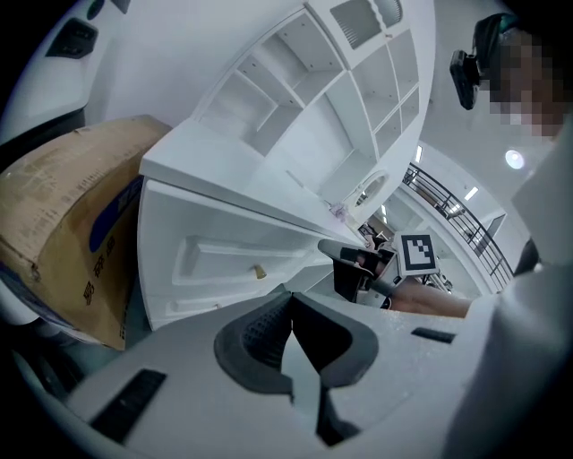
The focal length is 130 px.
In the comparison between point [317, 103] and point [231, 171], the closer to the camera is point [231, 171].
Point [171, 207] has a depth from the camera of 10.2 cm.
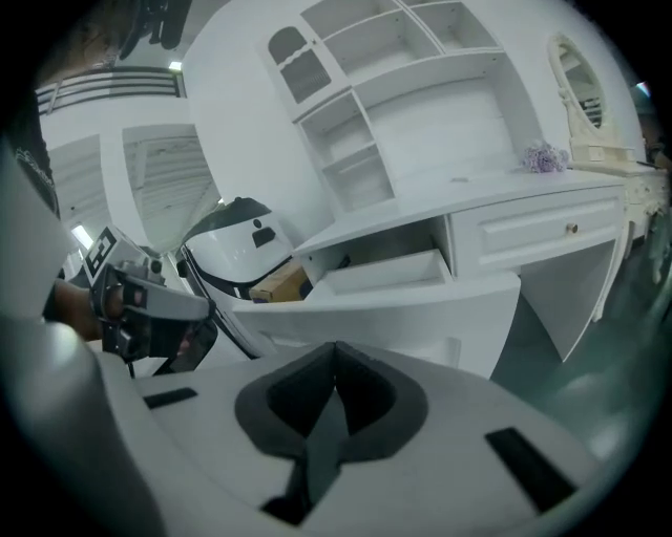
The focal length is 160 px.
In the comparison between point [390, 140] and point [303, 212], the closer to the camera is point [390, 140].
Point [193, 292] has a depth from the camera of 81.5 cm.
